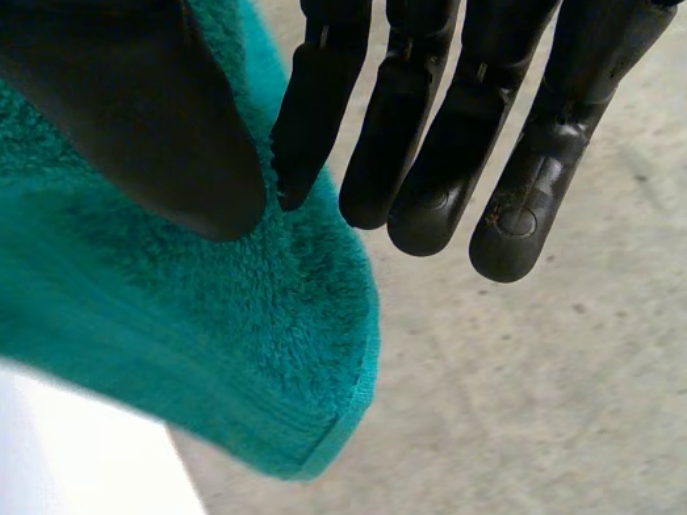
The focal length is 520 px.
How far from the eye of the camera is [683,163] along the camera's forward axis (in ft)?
1.705

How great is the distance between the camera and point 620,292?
516 millimetres

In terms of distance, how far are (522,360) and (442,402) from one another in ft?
0.302

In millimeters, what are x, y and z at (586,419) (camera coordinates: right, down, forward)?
(243, 162, 510)

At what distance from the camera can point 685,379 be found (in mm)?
501

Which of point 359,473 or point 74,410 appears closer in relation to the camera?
point 74,410

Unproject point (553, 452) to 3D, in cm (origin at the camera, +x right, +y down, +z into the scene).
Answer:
(21.0, 19.5, 51.0)

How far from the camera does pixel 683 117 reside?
0.524 m

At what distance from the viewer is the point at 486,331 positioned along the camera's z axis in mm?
529

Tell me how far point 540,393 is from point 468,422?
0.078 meters

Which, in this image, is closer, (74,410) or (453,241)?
(74,410)

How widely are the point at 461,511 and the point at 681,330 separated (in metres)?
0.284

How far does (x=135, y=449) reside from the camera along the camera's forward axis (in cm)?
48.8

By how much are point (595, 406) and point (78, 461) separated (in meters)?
0.475

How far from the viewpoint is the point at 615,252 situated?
0.520 metres

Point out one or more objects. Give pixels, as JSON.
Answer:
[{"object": "towel", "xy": [129, 298]}]

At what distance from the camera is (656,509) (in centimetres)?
49.4
